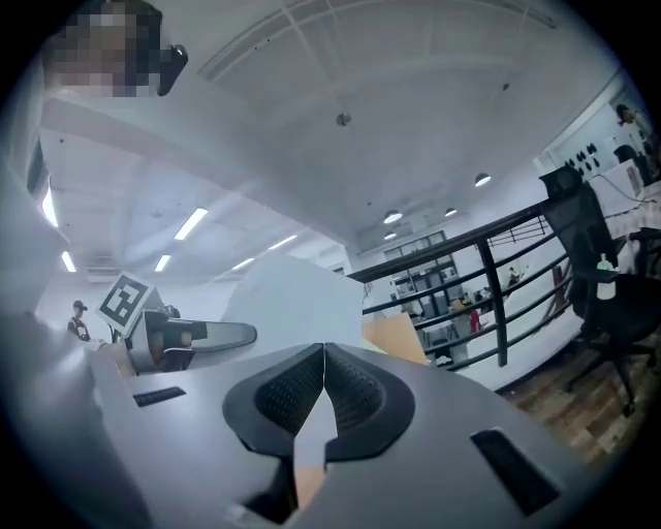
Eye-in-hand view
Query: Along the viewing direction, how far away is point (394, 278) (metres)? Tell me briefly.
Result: Approximately 6.81 meters.
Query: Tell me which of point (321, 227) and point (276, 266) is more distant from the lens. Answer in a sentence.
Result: Point (321, 227) is the farther one.
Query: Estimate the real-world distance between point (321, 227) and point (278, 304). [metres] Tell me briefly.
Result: 3.01 meters
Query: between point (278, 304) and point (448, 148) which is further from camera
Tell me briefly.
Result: Farther: point (448, 148)
